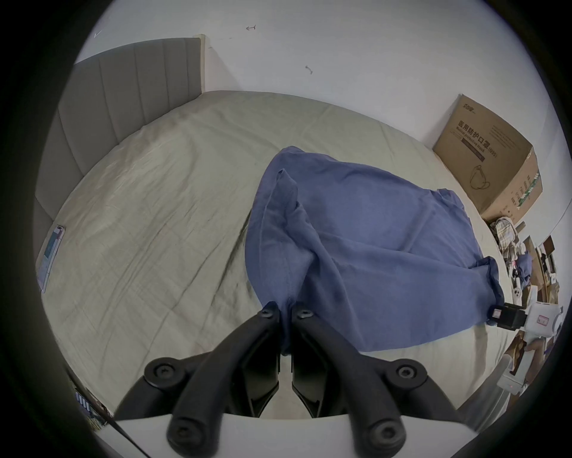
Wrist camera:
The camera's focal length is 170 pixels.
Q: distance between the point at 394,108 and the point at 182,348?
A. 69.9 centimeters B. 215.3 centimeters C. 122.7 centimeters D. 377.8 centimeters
C
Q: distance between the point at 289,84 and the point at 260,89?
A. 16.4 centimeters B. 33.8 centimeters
A
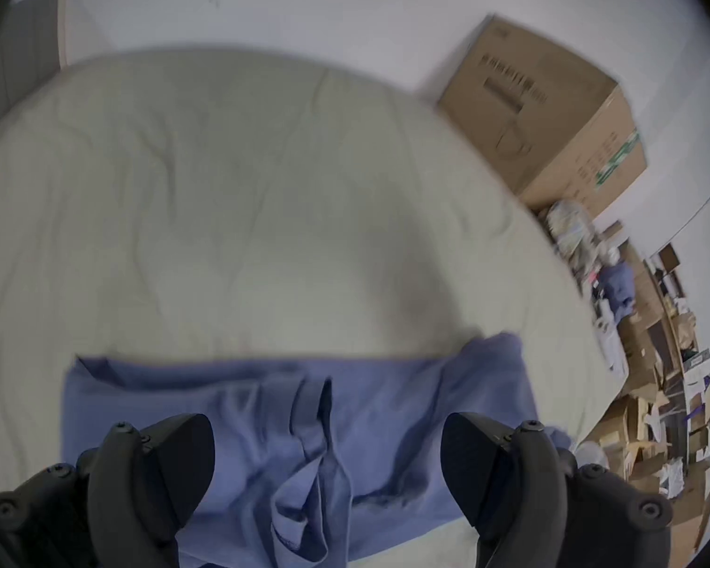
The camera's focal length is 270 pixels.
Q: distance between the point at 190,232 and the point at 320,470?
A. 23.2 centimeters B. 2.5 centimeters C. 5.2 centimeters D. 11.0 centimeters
A
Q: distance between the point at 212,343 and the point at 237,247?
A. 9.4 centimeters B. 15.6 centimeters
A
